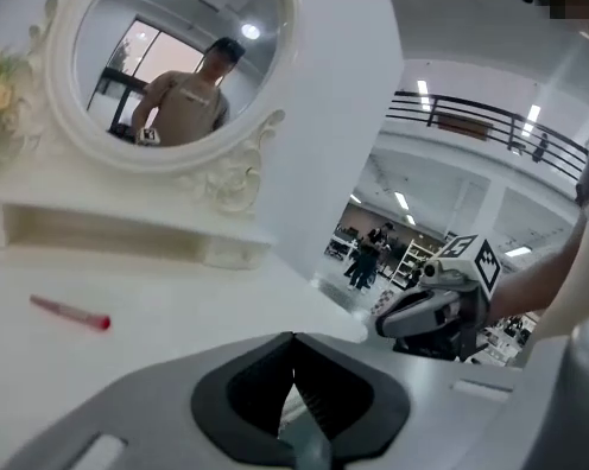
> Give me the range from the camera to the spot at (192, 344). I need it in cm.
19.9 cm
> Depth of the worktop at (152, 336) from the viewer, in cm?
17.5 cm
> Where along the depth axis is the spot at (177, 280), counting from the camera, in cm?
29.4 cm
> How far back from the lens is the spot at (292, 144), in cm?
56.0 cm
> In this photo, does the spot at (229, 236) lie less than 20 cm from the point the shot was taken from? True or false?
false
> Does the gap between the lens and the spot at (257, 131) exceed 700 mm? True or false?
false
